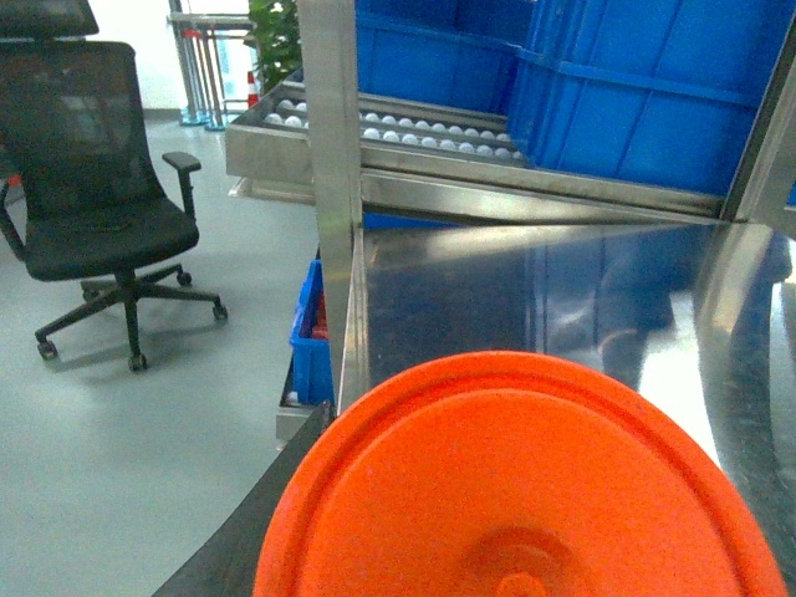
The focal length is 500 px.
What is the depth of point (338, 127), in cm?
65.3
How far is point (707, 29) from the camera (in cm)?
69.8
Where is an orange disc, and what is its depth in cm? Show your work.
Pixel: (617, 503)
Endpoints: (295, 474), (723, 474)
Size in pixels = 723 - 295 = 428 px
Physical size ≈ 6.0 cm
Distance from the camera = focal length * physical size / size in pixels = 500 * 6.0 / 428 = 7.0 cm
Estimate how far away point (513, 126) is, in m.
0.999
